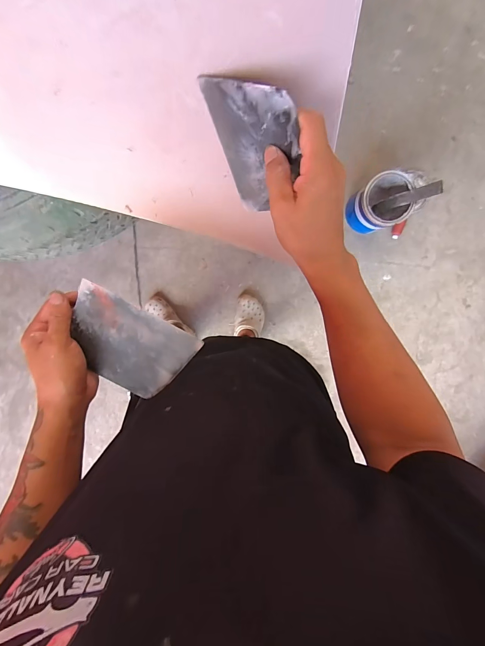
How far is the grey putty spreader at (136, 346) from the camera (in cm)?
35.6
